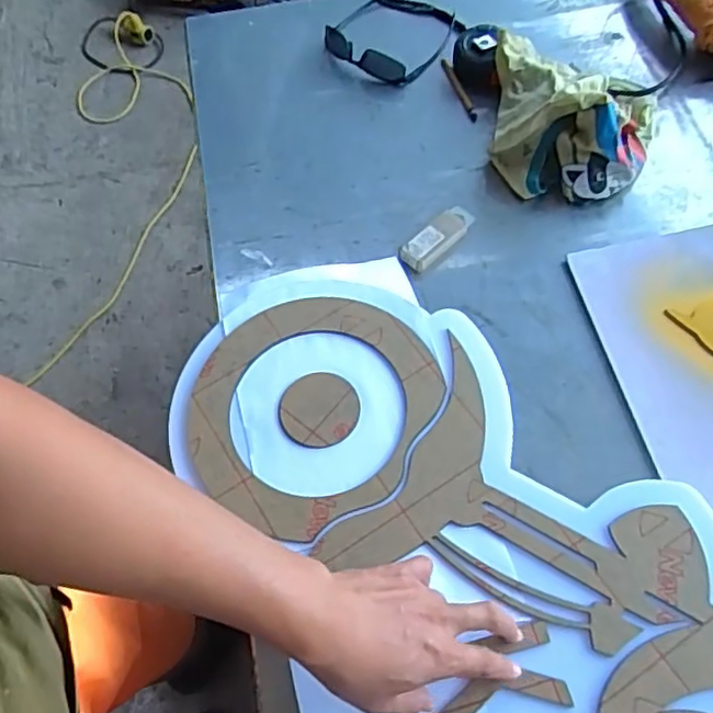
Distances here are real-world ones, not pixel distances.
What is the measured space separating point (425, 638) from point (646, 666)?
0.192m

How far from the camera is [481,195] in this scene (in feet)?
2.675

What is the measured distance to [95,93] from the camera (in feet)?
6.664

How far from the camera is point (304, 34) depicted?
94.1 cm

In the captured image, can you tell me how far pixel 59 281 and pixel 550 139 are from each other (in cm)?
135.0

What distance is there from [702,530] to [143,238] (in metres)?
1.520

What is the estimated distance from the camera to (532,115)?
0.766 m

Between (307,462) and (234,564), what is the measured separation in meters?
0.220

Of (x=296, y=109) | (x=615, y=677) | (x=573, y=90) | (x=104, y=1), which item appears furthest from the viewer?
(x=104, y=1)

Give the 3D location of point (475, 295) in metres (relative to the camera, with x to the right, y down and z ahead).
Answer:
(0.131, -0.067, 0.739)

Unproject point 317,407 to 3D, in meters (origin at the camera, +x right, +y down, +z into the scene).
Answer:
(-0.036, 0.047, 0.615)

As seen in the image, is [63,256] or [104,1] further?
[104,1]

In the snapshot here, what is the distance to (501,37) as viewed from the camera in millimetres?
862

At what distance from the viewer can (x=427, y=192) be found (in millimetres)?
808

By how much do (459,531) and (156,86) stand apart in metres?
1.885

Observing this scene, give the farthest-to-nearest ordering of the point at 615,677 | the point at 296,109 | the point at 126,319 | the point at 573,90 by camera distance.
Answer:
the point at 126,319
the point at 296,109
the point at 573,90
the point at 615,677

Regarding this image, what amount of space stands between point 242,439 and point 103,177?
4.902ft

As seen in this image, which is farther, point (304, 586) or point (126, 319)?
point (126, 319)

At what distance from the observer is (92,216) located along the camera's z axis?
69.68 inches

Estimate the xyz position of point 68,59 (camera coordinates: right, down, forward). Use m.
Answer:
(-0.884, -0.911, 2.066)

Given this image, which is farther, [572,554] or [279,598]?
[572,554]

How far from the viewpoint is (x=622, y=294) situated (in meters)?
0.735

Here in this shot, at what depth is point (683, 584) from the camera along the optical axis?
52.9 centimetres
